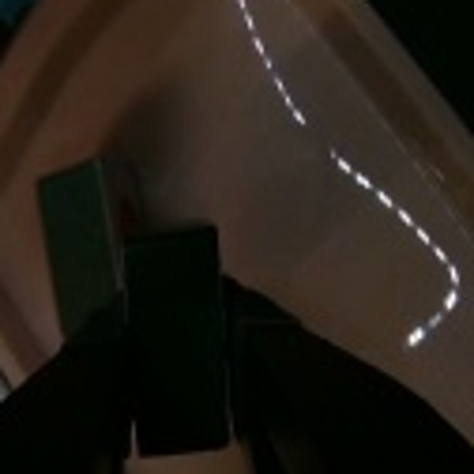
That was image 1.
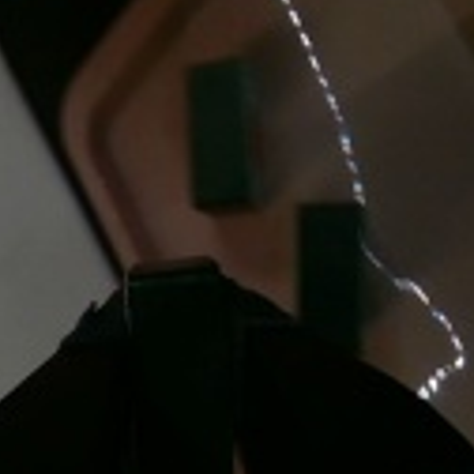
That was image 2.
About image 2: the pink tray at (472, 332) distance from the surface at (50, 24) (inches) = 7.4
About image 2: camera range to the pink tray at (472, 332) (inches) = 8.8
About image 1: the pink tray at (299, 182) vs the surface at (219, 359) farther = pink tray at (299, 182)
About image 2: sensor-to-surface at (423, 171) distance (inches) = 8.9
